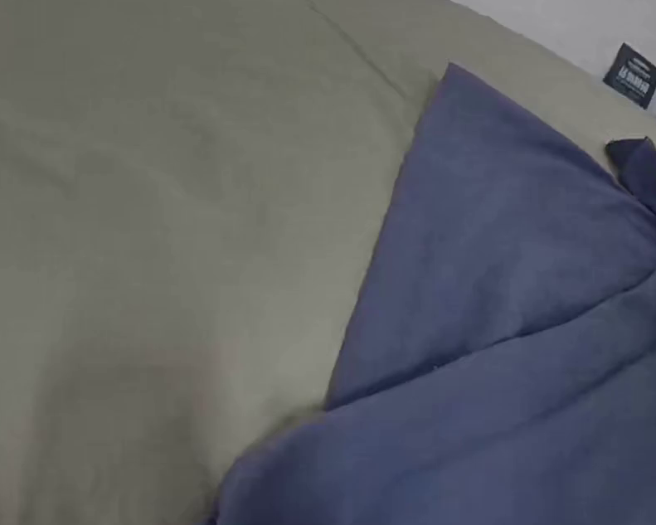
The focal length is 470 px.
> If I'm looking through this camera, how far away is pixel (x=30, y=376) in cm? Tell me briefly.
The depth is 11.1 centimeters.
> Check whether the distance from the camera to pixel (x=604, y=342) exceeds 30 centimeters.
no
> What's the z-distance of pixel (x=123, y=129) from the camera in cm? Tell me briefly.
It's about 20.2 centimeters away.
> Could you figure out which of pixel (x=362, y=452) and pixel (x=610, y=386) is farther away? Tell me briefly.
That would be pixel (x=610, y=386).
